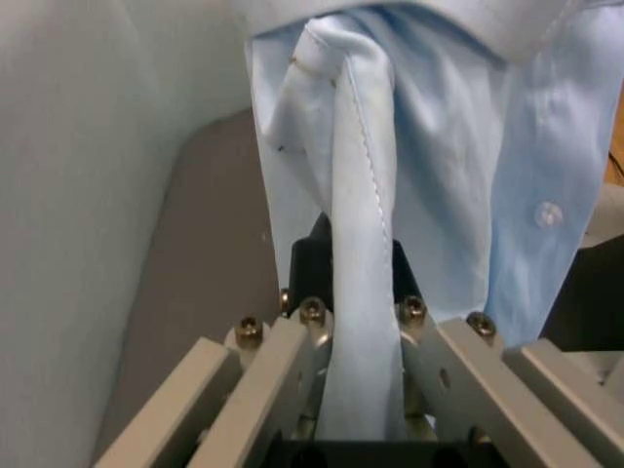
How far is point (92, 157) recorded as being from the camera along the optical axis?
23.00 inches

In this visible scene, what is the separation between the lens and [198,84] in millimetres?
770

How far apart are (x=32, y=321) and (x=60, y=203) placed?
0.479 ft

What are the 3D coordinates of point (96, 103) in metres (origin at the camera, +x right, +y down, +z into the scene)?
(-0.407, -0.188, 0.597)

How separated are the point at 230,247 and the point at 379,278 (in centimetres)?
56.0

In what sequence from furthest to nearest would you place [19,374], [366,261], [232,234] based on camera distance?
[232,234]
[19,374]
[366,261]

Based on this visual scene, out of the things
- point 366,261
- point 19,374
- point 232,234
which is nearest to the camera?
point 366,261

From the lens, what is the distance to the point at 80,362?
536mm

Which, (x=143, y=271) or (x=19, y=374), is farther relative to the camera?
(x=143, y=271)

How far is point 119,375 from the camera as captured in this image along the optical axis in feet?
1.866

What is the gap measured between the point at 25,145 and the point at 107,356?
0.300 m

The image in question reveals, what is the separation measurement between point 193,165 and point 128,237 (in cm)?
20.1

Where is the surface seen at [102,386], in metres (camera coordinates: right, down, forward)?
(-0.377, 0.206, 0.572)

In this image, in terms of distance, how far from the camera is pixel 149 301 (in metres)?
0.619

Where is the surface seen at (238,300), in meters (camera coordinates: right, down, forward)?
(-0.125, 0.086, 0.557)

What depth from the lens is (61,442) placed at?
49.7cm

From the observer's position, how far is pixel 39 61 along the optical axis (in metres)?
0.496

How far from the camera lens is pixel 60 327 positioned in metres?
0.507

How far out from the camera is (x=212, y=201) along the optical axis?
70.6 cm

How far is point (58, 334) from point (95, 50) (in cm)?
39.8

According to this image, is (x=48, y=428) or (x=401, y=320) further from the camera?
(x=48, y=428)

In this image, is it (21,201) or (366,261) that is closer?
(366,261)

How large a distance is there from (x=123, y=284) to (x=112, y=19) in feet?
1.336
